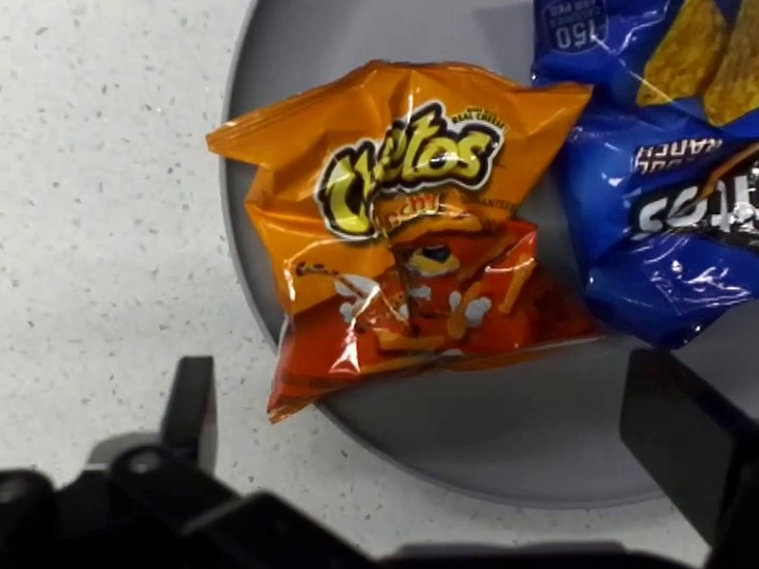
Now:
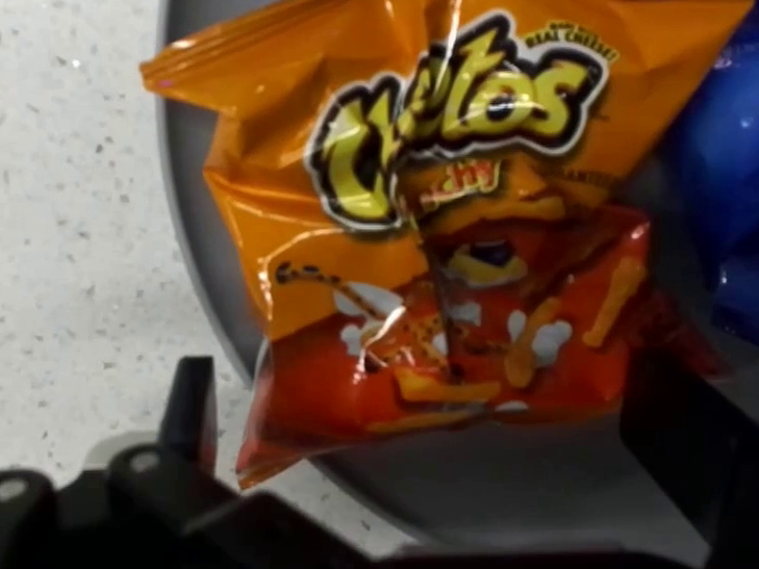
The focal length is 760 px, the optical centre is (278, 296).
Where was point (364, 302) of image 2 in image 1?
[354, 287]
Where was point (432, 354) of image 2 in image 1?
[399, 318]
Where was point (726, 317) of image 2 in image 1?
[593, 306]
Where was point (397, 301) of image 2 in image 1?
[375, 285]
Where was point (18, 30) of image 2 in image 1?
[119, 85]
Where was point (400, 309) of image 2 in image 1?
[377, 290]
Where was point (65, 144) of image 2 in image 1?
[145, 165]
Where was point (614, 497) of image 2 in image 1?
[521, 436]
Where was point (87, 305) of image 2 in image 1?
[152, 282]
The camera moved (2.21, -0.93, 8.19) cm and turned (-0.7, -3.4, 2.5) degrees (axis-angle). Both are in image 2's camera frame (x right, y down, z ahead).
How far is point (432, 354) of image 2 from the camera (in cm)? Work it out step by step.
In image 1: (399, 318)
Lens distortion: small
Corrected for the turn = (399, 318) rotated by (0.7, 3.4, -2.5) degrees = (446, 303)
Shift in y = 303 - 354 = -51 px
Pixels from centre = 303 - 296 = 7 px
Depth = (focal length · move down - pixels from centre · move ahead) / shift = (760 · (-0.93) - 7 · 8.19) / (-51) = (-706.8 - 57.33) / (-51) = -764.13 / (-51) = 15.0 cm
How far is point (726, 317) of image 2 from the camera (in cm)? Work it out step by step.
In image 1: (593, 306)
Lens distortion: small
Corrected for the turn = (593, 306) rotated by (0.7, 3.4, -2.5) degrees = (647, 282)
Shift in x = 647 - 726 = -79 px
Pixels from centre = 647 - 278 = 369 px
Depth = (focal length · move right - pixels from centre · move ahead) / shift = (760 · 2.21 - 369 · 8.19) / (-79) = (1679.6 - 3022.11) / (-79) = -1342.51 / (-79) = 17.0 cm
